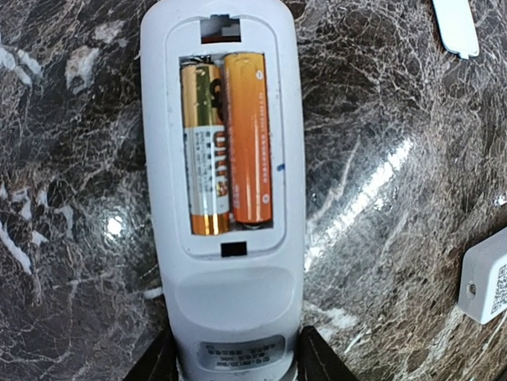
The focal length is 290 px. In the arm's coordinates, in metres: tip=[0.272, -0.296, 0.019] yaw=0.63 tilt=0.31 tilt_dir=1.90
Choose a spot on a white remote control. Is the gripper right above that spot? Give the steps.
White remote control: at (222, 305)
Where the gripper would land: (238, 341)
Gap right in the image: about -0.005 m
Gap up in the image: about 0.025 m
Image right, in the arm's axes = (cos(yaw), sin(yaw)) = (cos(0.63), sin(0.63)) = (0.808, 0.589)
Image up, in the arm's axes = (-sin(yaw), cos(yaw)) = (-0.589, 0.808)
Move = gap right * image right + gap up * image up = -0.005 * (0.808, 0.589) + 0.025 * (-0.589, 0.808) = (-0.019, 0.017) m
Target = tip + move = (0.272, -0.296) + (-0.019, 0.017) = (0.253, -0.279) m
Distance to move = sqrt((-0.019)^2 + 0.017^2) = 0.025 m
Lined up (within 0.02 m)? 0.025 >= 0.02, so no
